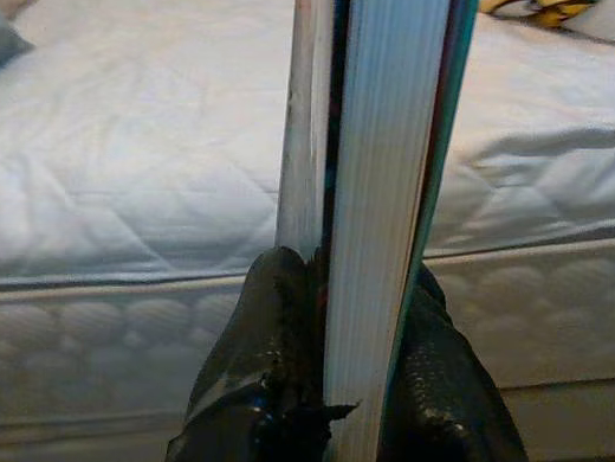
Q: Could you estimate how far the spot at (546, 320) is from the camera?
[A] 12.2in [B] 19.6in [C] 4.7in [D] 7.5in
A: [B]
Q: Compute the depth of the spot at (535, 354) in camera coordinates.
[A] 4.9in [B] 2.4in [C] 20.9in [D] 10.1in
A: [C]
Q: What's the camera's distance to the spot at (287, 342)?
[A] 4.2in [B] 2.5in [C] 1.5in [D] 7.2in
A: [B]
